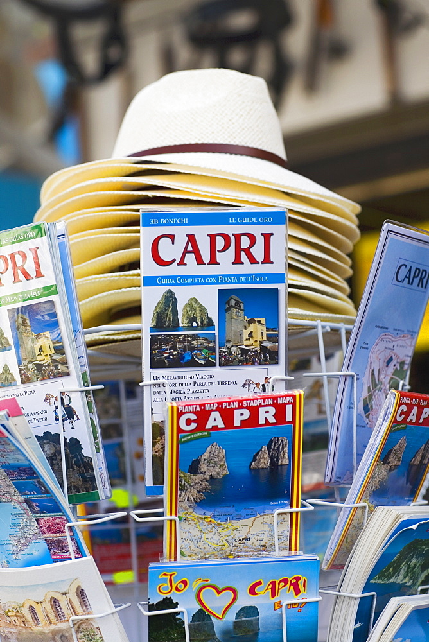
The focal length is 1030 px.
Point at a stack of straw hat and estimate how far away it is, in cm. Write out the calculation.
Position in the image: (201, 174)
Opposite edges: (42, 187), (358, 207)
Apparent span = √((358 − 42)² + (207 − 187)²) = 317 px
Physical span ≈ 32.0 cm
Distance = focal length × physical span / apparent span = 1030 × 32.0 / 317 = 104.0 cm
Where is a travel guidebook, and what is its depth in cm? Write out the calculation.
Position in the image: (210, 310)
Opposite edges: (160, 493), (235, 210)
Apparent span = √((235 − 160)² + (493 − 210)²) = 293 px
Physical span ≈ 24.3 cm
Distance = focal length × physical span / apparent span = 1030 × 24.3 / 293 = 85.4 cm
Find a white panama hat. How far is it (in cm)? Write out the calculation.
Position in the image: (206, 135)
Opposite edges: (47, 179), (358, 205)
Apparent span = √((358 − 47)² + (205 − 179)²) = 312 px
Physical span ≈ 34.3 cm
Distance = focal length × physical span / apparent span = 1030 × 34.3 / 312 = 113.2 cm
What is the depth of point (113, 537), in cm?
127.7
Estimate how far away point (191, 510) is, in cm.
82.5
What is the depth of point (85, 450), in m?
0.862
